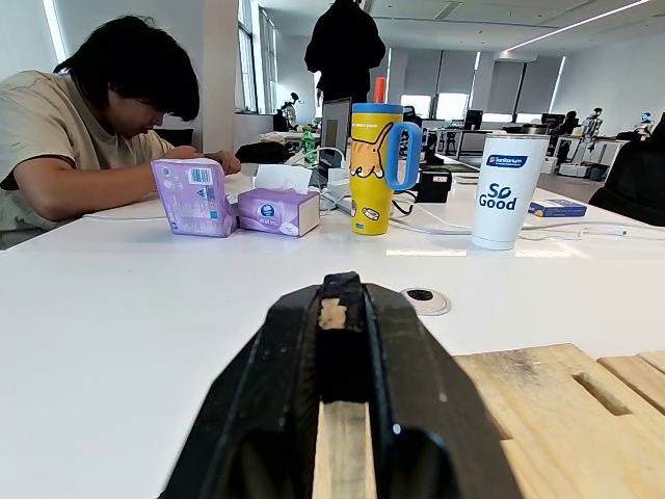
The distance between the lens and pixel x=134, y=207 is sixty-eight centimetres.
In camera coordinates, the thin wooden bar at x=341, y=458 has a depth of eight centimetres.
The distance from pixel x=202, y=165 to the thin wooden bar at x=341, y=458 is forty-nine centimetres.
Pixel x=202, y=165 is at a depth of forty-eight centimetres.
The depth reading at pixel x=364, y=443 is eight centimetres.
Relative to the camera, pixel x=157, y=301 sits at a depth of thirty-four centimetres.
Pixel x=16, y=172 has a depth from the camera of fifty-eight centimetres.
